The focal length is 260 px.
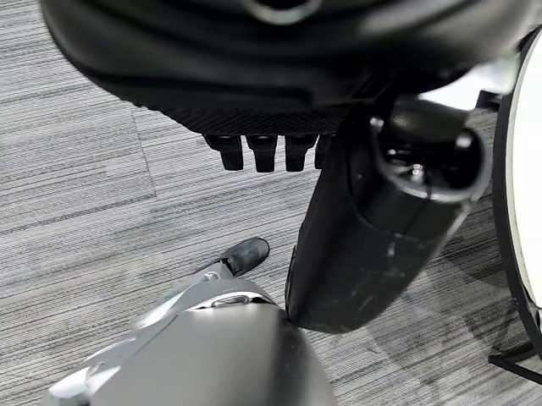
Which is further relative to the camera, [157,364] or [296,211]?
[296,211]

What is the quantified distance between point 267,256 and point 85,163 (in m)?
0.46

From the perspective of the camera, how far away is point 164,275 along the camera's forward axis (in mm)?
576

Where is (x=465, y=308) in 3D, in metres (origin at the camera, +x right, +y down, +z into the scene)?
(0.488, 0.254, 0.699)

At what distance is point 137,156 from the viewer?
0.59 metres

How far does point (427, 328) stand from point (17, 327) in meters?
0.94

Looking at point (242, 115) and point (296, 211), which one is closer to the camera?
point (242, 115)

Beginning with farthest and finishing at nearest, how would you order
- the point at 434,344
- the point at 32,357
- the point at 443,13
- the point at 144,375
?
1. the point at 434,344
2. the point at 32,357
3. the point at 144,375
4. the point at 443,13

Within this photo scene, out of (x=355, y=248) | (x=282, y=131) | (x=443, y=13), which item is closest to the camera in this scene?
(x=443, y=13)

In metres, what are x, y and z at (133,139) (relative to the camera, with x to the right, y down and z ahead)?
(-0.349, -0.172, 0.596)

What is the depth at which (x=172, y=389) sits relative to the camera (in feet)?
0.32

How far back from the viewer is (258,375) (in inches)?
4.19

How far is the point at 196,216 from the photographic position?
598mm

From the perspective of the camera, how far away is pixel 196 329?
0.428 feet

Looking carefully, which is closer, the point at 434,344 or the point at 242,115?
the point at 242,115

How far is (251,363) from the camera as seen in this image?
112 millimetres

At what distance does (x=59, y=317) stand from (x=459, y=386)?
974mm

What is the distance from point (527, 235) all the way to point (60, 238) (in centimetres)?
80.6

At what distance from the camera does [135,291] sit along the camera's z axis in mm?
565

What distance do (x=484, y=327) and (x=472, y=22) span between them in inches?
35.77

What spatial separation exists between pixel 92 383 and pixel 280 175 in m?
0.56

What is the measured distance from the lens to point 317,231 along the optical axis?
67 mm

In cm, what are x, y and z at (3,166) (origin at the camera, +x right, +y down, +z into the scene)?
(-60.4, -10.4, 54.5)
